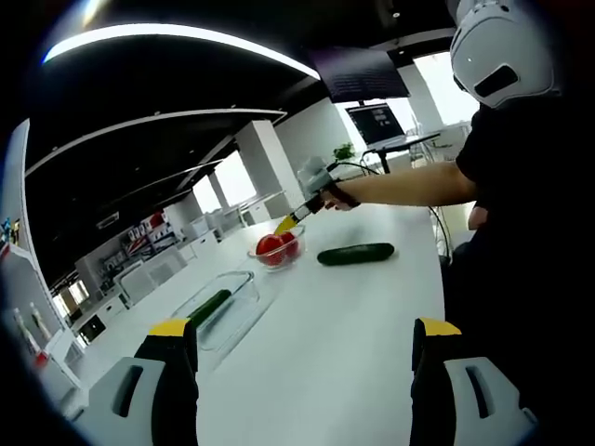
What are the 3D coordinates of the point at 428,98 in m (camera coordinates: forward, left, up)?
(3.024, -2.769, 2.859)

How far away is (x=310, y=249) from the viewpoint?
518 millimetres

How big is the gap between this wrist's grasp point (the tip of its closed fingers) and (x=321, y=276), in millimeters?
254

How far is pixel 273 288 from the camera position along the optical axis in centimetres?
40.0

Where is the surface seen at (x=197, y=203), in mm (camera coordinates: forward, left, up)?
(5995, 3658, 784)

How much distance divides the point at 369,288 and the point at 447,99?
4.906 meters

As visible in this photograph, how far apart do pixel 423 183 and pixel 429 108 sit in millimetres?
4555

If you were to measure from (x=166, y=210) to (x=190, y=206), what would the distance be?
130.6 cm

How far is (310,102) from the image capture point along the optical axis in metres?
4.397

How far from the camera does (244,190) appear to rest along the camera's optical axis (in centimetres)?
560.1

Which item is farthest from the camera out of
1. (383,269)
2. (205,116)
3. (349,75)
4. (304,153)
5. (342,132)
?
(304,153)

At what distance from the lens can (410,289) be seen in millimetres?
234

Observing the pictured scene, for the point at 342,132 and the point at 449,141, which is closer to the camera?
the point at 449,141

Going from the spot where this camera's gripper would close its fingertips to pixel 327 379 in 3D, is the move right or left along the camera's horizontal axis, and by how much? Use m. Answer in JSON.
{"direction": "right", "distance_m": 0.027}

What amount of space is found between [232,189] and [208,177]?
1087 millimetres

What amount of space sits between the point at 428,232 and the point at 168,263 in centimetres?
124.0

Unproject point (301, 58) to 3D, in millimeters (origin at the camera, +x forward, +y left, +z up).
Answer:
(2217, 40, 2608)

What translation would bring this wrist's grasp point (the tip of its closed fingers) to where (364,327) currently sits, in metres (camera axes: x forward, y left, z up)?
(0.088, -0.078, -0.076)

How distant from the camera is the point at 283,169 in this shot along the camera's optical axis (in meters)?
4.323

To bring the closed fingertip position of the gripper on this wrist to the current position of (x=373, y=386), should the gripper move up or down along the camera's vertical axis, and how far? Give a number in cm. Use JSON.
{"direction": "down", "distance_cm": 10.3}

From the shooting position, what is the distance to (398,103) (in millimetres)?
3447

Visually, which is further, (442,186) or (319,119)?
(319,119)

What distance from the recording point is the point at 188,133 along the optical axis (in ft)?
10.542

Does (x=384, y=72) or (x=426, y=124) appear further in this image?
(x=426, y=124)

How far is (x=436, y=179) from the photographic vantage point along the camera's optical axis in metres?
0.327

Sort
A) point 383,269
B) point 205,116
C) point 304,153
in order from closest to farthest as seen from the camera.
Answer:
point 383,269 → point 205,116 → point 304,153

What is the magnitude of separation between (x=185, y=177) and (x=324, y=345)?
6.712m
